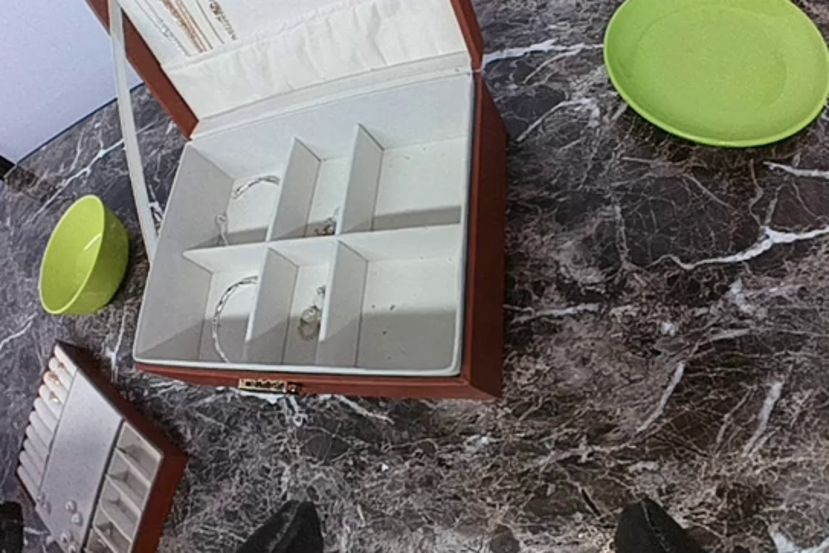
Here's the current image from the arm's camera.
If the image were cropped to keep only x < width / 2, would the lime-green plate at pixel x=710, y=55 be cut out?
yes
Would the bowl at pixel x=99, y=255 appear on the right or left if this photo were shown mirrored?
right
